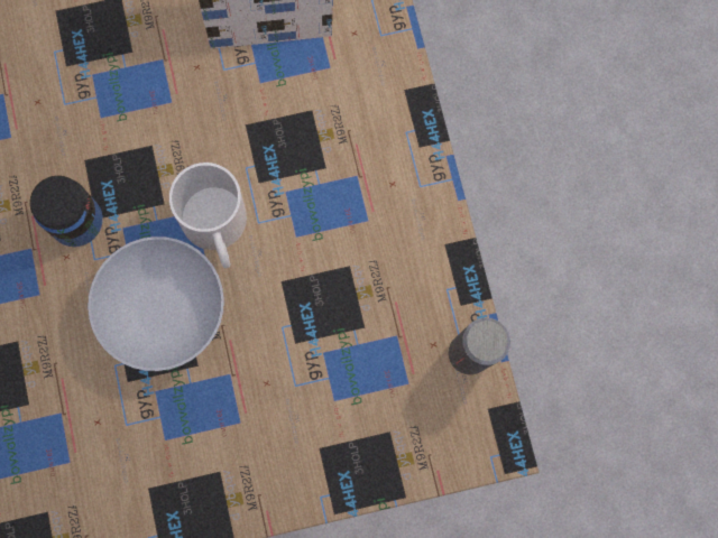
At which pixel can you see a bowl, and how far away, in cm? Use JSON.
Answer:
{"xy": [156, 304], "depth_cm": 124.2}

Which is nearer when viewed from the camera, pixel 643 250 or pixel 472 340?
pixel 472 340

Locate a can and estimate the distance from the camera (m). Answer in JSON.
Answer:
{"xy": [479, 346], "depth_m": 1.117}

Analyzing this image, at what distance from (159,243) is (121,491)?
0.304 metres

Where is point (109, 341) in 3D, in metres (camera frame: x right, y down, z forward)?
(-0.301, 0.087, 1.194)

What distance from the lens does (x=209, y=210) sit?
4.159 ft

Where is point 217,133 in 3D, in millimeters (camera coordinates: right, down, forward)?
(-184, -175, 1292)

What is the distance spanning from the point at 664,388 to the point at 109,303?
4.315 ft

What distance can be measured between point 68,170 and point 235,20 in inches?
11.31

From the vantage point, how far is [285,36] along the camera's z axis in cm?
130.5

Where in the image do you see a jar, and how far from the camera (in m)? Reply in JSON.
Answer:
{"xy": [65, 211], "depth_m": 1.161}

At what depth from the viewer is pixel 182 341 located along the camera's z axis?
122.9 centimetres

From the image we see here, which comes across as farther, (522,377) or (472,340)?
(522,377)

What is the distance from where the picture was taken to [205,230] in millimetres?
1162

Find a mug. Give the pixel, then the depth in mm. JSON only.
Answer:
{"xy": [209, 207], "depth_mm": 1268}

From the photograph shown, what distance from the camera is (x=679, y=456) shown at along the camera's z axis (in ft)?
6.850

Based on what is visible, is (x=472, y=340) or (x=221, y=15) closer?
(x=472, y=340)

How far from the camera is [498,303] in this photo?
2.134m

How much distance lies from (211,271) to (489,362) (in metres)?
0.350

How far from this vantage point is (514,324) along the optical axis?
83.71 inches

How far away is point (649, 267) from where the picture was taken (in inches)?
85.12
